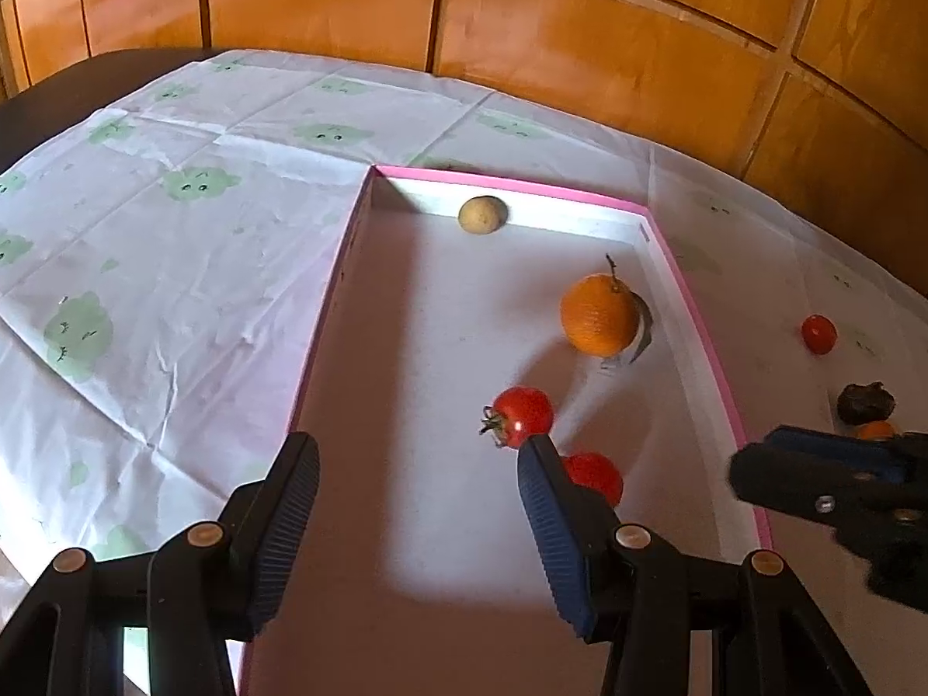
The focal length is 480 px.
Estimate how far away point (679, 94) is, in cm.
41.6
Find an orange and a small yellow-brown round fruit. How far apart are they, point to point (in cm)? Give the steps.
Orange: pixel (599, 312), depth ≈ 21.1 cm
Small yellow-brown round fruit: pixel (482, 214), depth ≈ 27.8 cm
Difference across the image ≈ 7.4 cm
Depth difference = 27.8 - 21.1 = 6.7 cm
Distance = √(difference across the image² + depth difference²) = √(7.4² + 6.7²) = 10.0 cm
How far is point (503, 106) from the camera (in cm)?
44.7
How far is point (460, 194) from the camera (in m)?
0.292
